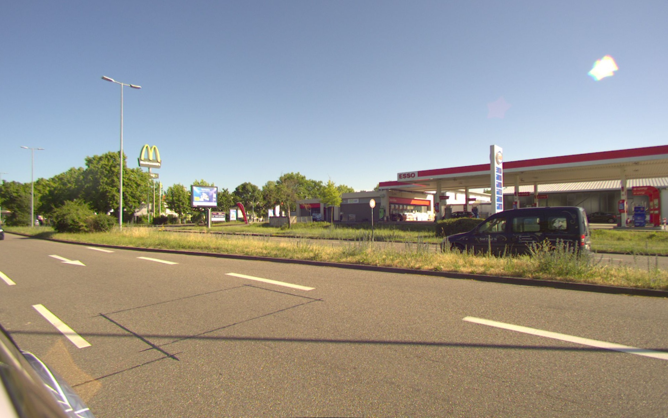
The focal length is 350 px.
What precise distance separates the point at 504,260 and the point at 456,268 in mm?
1430

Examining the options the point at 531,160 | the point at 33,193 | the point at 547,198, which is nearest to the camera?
the point at 531,160

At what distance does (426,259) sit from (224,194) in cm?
5783

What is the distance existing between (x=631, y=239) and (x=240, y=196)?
61695mm

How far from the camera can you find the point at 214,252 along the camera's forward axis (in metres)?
12.9

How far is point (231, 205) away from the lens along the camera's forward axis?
208ft

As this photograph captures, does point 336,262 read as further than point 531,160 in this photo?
No

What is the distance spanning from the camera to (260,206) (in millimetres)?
66805

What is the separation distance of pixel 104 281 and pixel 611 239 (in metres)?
12.6

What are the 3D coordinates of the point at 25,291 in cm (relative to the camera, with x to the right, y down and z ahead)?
(-635, 170, 726)

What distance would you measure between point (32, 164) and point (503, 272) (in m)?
55.7

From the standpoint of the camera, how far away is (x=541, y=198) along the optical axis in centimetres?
4011

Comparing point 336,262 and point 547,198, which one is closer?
point 336,262

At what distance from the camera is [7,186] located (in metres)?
46.7

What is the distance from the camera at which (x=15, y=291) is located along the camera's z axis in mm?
7259

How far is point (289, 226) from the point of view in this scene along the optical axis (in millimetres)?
39350

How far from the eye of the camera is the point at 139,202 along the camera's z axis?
253 ft

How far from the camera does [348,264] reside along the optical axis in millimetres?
9660

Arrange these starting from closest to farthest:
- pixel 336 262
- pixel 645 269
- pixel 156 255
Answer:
pixel 645 269 < pixel 336 262 < pixel 156 255

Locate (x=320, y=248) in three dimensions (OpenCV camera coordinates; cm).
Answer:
(-30, 137, 1204)

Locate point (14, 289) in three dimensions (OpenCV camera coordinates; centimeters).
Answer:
(-678, 171, 748)

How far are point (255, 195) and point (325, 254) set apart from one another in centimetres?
5633

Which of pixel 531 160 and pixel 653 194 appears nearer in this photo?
pixel 531 160
